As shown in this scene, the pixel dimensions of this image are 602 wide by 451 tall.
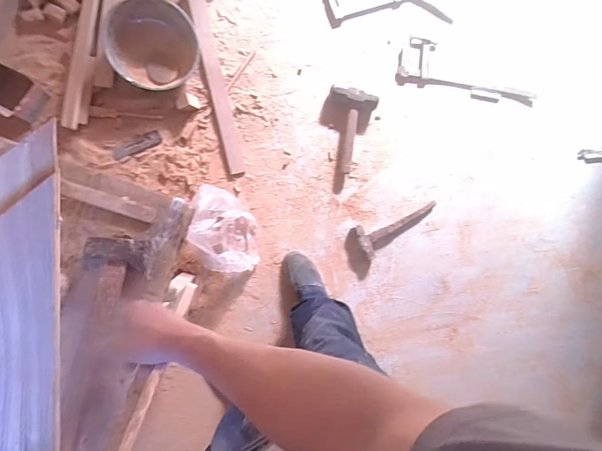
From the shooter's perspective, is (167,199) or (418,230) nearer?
(167,199)

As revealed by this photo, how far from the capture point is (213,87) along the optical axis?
1.287 meters

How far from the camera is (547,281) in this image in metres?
1.473

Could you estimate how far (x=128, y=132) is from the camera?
4.090ft

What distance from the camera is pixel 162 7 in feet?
3.913

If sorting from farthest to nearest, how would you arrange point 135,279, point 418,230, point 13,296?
point 418,230, point 135,279, point 13,296

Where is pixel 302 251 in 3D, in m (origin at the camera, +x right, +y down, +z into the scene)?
(0.005, 0.088, 1.329)

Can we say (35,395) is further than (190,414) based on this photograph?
No

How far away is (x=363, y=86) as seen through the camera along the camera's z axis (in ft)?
4.541

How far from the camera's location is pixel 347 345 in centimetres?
69.7

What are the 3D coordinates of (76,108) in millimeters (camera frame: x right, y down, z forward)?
(-678, -354, 1192)

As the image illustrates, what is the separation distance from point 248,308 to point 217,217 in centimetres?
31.6

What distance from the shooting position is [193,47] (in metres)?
1.239

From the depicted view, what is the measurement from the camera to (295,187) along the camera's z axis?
1.332 meters

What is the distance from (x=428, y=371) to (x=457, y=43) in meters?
1.190

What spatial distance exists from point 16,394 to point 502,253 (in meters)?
1.503

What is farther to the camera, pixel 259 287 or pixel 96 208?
pixel 259 287

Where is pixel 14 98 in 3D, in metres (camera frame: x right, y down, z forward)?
(-0.814, -0.361, 1.119)

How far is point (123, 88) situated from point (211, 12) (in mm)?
386

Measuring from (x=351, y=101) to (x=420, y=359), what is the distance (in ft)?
3.045

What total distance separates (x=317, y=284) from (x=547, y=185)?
1018 mm

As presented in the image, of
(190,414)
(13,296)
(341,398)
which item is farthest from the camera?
(190,414)

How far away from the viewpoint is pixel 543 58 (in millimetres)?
1549
